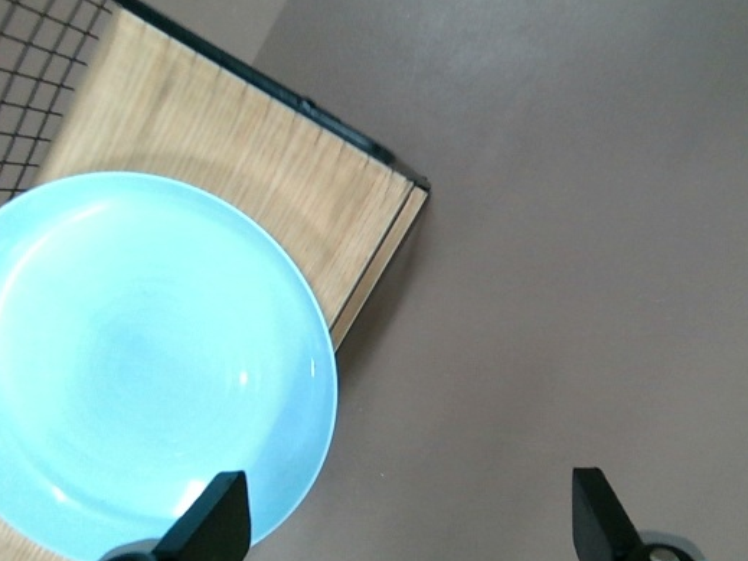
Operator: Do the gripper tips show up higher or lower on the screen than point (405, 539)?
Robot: Higher.
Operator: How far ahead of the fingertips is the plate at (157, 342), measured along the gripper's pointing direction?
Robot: Roughly 97 mm.
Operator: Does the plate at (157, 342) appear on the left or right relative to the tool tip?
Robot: Left.
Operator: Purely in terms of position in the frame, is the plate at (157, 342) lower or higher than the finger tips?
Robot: Higher.
